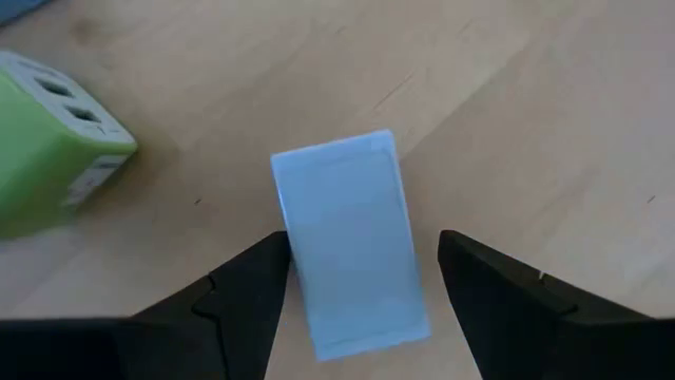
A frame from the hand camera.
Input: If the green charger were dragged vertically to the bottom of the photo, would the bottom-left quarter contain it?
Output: Yes
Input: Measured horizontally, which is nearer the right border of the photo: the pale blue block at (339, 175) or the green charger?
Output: The pale blue block
